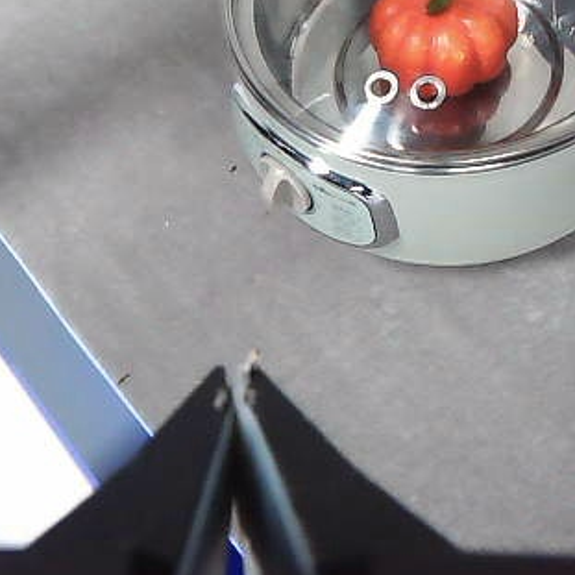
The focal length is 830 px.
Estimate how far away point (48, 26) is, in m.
0.66
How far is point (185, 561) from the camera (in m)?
0.08
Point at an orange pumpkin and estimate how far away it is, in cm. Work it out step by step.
Location: (450, 26)
Opposite edges: (370, 35), (516, 29)
Size in pixels = √((516 - 370)² + (35 - 29)²) = 146 px
Actual size ≈ 7.9 cm
Distance from the camera = focal length · actual size / size in pixels = 830 · 7.9 / 146 = 44.9 cm
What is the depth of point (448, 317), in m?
0.49
